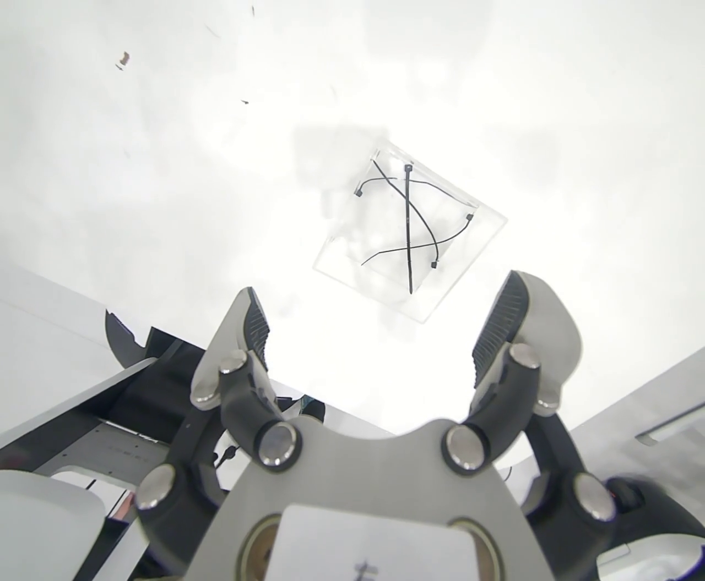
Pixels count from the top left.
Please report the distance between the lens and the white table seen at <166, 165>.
Depth: 18.3 cm.
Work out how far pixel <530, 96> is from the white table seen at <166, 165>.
I get 25.8 cm.
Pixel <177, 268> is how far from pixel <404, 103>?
Best guess: 23.0 cm.
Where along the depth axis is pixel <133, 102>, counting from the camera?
Depth: 16.7 cm.
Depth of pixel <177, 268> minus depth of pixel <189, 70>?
6.1 cm more distance.
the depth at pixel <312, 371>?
It's roughly 26.6 cm from the lens.
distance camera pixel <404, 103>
The depth is 16.1 cm.
